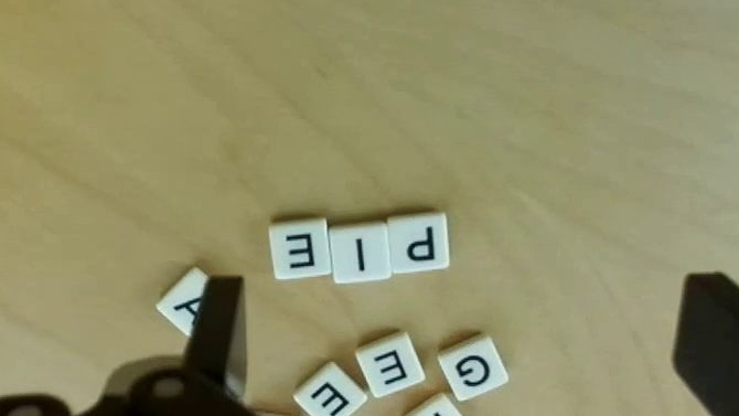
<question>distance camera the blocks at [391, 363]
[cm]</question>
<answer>roughly 27.1 centimetres</answer>
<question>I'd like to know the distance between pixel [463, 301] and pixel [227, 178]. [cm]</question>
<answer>roughly 8.7 centimetres</answer>
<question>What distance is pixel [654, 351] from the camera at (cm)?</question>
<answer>roughly 27.9 centimetres</answer>
